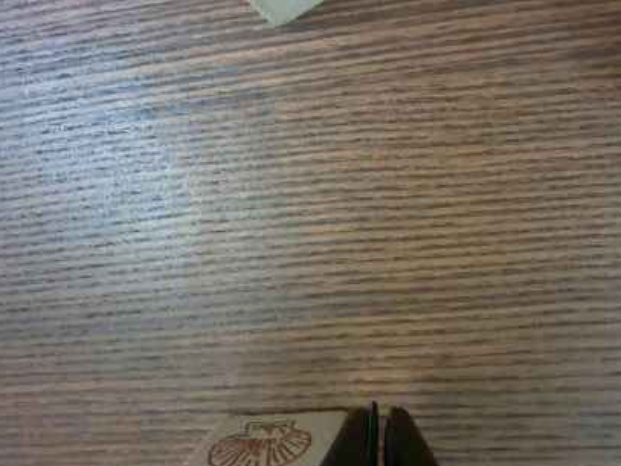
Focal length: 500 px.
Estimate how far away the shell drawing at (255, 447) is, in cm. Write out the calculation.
Real size ≈ 2.0 cm
Edges: (210, 449), (308, 445)
Size in the image = √((308 - 210)² + (449 - 445)²) = 98 px
Distance = focal length · real size / size in the image = 500 · 2.0 / 98 = 10.2 cm
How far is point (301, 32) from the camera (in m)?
0.102
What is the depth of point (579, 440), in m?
0.111
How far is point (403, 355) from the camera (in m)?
0.111
